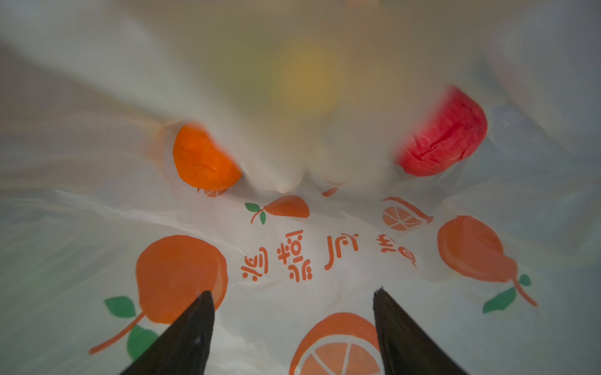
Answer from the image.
<question>In the approach direction, what's the distance between the fingertips and the red fruit seen at <445, 136>? Round it. Use a full sentence.</question>
<answer>The fingertips would draw even with the red fruit seen at <445, 136> after a forward move of 11 cm.</answer>
<question>distance left right from fingers to the orange fruit seen at <205, 162>? Round it. Use a full sentence.</question>
<answer>Lining my fingers up with the orange fruit seen at <205, 162> takes a sideways move of 8 cm to the left.</answer>
<question>How far must the arm move sideways so the gripper is aligned with the red fruit seen at <445, 136>? Round it. Use a full sentence.</question>
<answer>I need to move sideways to line up with the red fruit seen at <445, 136>, and the move is 13 cm to the right.</answer>
